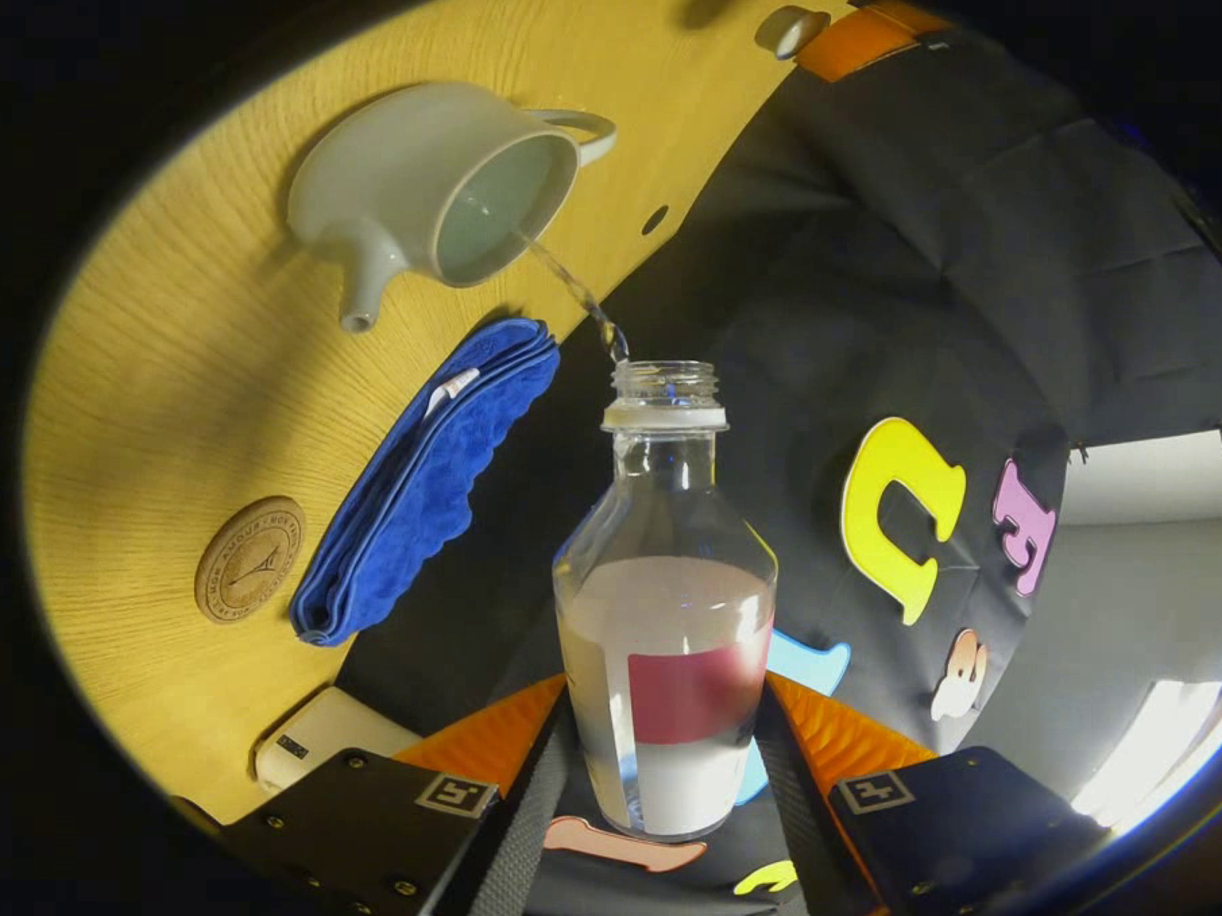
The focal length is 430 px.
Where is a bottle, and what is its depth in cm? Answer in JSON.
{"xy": [662, 569], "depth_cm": 8.2}
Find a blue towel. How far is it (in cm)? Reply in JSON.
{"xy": [405, 511], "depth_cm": 22.7}
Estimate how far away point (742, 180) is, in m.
0.534
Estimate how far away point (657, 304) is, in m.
0.470
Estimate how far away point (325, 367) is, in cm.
12.2
